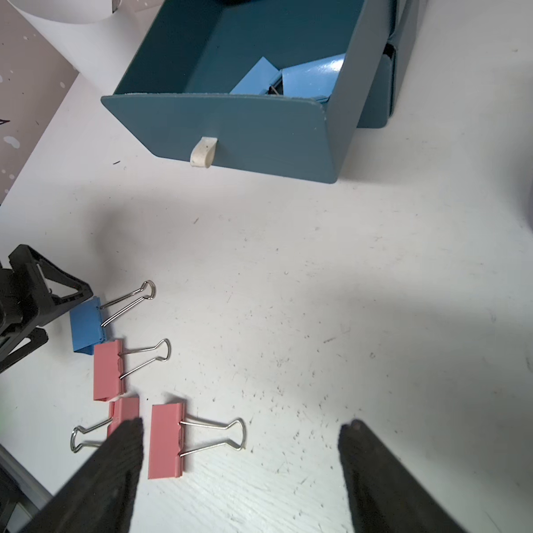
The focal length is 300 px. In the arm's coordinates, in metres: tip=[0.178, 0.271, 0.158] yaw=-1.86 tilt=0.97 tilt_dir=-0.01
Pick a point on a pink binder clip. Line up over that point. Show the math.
Pink binder clip: pixel (170, 413)
Spot straight below the gripper: (315, 427)
Gap right in the image ≈ -0.119 m
Gap up in the image ≈ 0.008 m
Image right, in the arm's axes = (cos(yaw), sin(yaw)) = (cos(-1.86), sin(-1.86)) = (-0.285, -0.958)
Image up, in the arm's axes = (-sin(yaw), cos(yaw)) = (0.958, -0.285)
Move = gap right × image right + gap up × image up = -0.119 × (-0.285, -0.958) + 0.008 × (0.958, -0.285) = (0.042, 0.112) m
Target = tip + move = (0.178, 0.271) + (0.042, 0.112) = (0.220, 0.383) m
Distance to move = √(0.042² + 0.112²) = 0.120 m
Lined up to begin with (within 0.02 m)? 0.120 ≥ 0.02, so no
